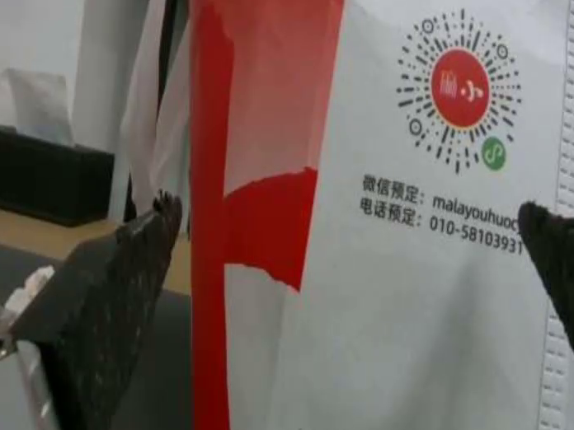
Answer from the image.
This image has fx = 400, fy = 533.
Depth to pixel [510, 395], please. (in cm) 13.2
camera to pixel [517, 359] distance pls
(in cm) 13.2
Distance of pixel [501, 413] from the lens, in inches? 5.2
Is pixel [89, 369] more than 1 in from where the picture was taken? Yes
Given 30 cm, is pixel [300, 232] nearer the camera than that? Yes
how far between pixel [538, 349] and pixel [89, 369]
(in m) 0.136
